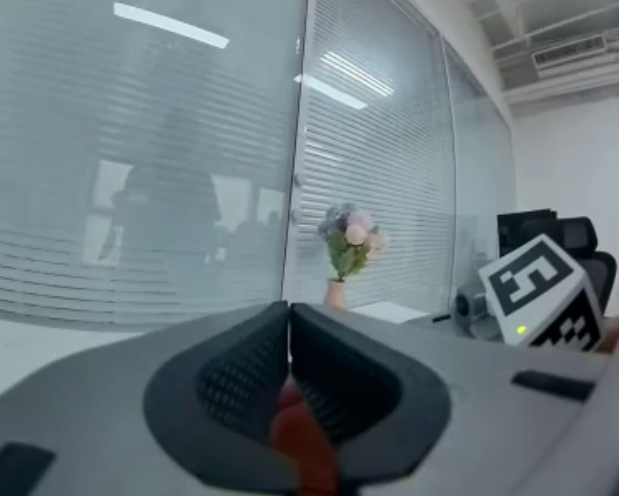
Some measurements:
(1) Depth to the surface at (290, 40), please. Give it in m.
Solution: 0.57 meters
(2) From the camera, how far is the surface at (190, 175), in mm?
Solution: 494 millimeters
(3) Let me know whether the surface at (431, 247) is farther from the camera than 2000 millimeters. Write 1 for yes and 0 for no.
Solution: 0
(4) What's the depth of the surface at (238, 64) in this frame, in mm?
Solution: 498 millimeters
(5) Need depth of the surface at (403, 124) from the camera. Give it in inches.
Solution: 37 inches
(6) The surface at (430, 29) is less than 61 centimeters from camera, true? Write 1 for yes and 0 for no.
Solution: 0
